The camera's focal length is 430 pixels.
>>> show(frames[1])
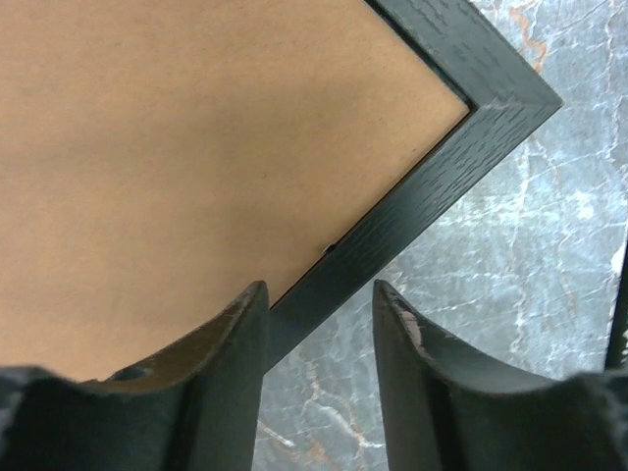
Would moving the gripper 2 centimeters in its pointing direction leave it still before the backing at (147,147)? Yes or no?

Yes

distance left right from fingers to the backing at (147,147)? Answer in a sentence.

I'd say 6.4 centimeters left.

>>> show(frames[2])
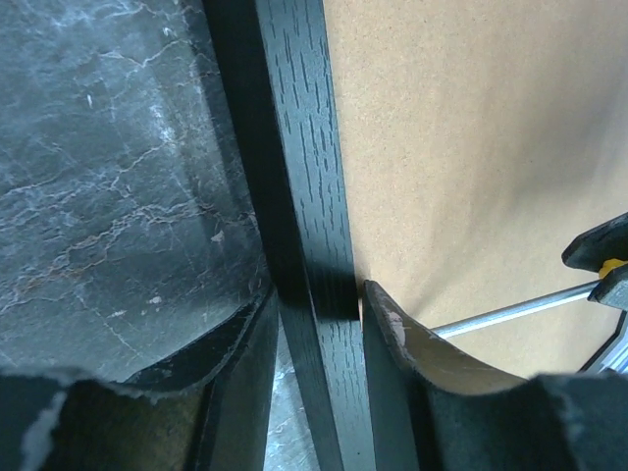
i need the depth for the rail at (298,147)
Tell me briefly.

Close to 11.6 centimeters.

